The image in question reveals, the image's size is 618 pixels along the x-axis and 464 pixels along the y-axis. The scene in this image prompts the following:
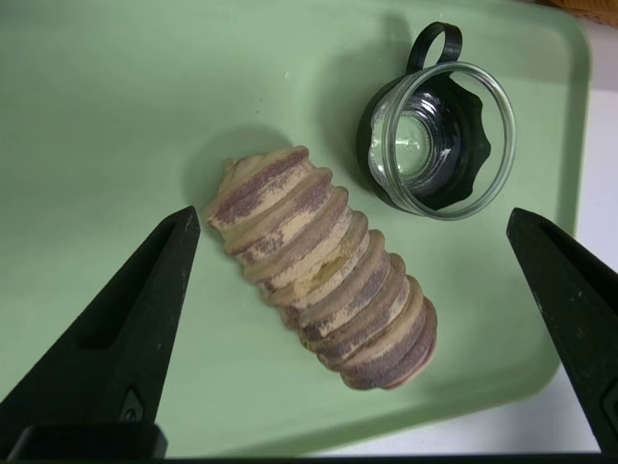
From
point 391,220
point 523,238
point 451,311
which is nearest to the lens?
point 523,238

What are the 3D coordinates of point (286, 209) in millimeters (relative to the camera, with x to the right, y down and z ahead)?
(-10, -10, 186)

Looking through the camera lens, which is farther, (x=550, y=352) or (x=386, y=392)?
(x=550, y=352)

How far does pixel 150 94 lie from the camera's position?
202 mm

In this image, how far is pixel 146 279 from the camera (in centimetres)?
9.2

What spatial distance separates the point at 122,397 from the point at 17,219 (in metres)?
0.157

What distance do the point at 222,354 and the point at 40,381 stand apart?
0.167 meters

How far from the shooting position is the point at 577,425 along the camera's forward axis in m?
0.341

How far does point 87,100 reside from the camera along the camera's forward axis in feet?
0.634

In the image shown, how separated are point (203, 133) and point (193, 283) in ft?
0.254

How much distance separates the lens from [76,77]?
0.625ft

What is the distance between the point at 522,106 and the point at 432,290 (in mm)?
139

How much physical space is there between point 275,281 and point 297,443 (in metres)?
0.117

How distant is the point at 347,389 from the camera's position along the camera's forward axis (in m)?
0.259

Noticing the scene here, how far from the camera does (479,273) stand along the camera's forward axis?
282mm

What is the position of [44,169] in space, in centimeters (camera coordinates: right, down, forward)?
(-12.0, -2.8, 19.1)

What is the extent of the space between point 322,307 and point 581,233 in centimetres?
23.8

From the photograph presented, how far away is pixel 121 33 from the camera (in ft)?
0.638

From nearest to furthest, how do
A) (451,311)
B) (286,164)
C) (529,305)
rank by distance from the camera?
(286,164), (451,311), (529,305)

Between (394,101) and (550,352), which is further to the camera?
(550,352)

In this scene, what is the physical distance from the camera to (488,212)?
0.913ft

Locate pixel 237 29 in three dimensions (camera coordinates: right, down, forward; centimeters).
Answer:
(-3.6, -10.2, 21.1)
